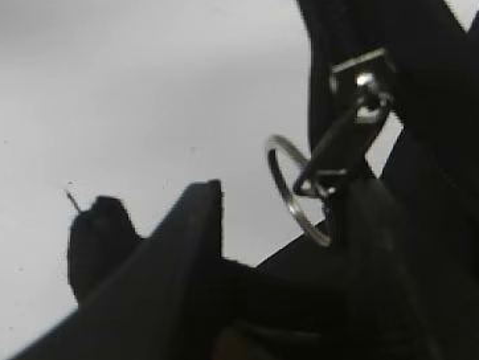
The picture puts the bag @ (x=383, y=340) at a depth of 9.3 centimetres.
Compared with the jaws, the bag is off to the right.
